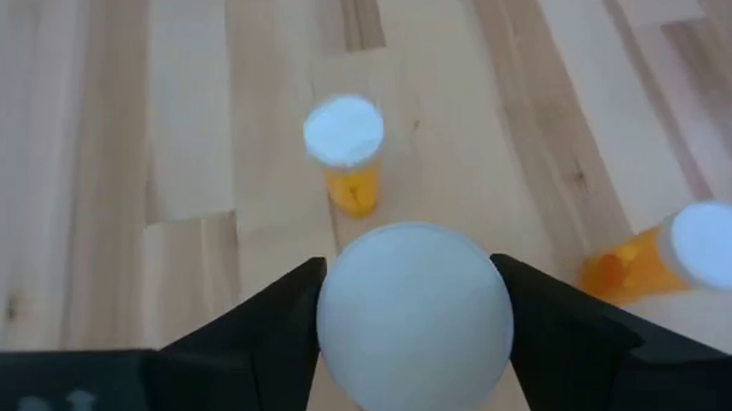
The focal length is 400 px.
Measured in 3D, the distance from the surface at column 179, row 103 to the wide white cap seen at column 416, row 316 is 18.1 cm.
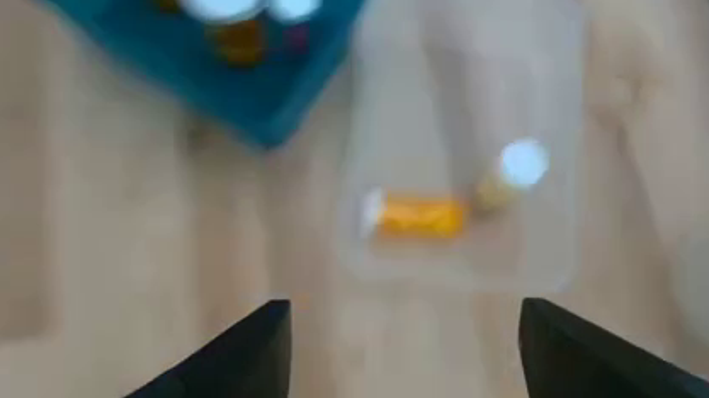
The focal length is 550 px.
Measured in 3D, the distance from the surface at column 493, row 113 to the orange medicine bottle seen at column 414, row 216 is 9.6 cm.
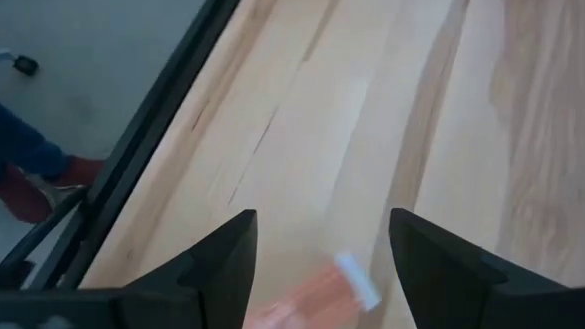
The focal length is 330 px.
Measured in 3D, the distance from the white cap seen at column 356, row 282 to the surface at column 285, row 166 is 6.9 cm.
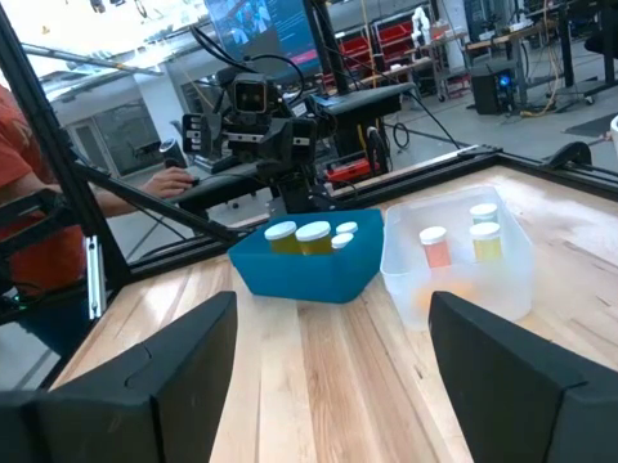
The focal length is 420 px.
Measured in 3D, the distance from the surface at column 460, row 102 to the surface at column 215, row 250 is 500.6 cm.
